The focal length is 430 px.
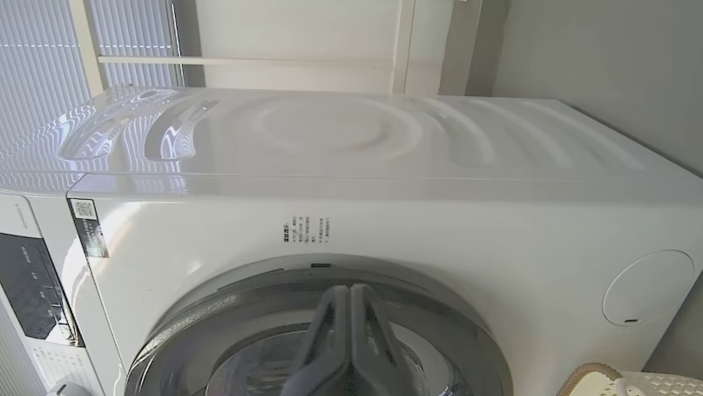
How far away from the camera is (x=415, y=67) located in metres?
1.187

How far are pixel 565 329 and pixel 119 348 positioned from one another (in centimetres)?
52.3

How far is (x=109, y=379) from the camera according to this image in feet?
1.652

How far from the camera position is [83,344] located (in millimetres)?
476

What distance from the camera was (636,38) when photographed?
2.000 feet

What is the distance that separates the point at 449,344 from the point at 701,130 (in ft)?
1.278

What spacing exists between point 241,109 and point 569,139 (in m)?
0.445

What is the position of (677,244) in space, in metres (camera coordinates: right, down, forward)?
(0.334, 0.048, 0.432)

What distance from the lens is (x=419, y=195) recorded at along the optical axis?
1.340ft

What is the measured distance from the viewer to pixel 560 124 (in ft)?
2.014

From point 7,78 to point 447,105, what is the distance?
118.8 cm

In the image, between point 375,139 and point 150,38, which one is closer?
point 375,139

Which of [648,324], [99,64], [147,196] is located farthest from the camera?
[99,64]

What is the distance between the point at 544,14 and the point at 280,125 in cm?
60.5

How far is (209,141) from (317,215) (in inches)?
7.67

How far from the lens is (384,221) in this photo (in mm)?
408

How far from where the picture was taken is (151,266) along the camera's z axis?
42.5 centimetres

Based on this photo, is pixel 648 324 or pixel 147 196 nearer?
pixel 147 196

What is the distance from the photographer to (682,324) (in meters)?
0.508

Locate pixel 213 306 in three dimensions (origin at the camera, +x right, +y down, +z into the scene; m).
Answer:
(-0.129, 0.104, 0.390)

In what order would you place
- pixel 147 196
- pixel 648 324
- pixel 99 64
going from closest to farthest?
pixel 147 196 → pixel 648 324 → pixel 99 64

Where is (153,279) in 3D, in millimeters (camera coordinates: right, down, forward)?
(-208, 87, 435)

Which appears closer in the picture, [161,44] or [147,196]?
[147,196]
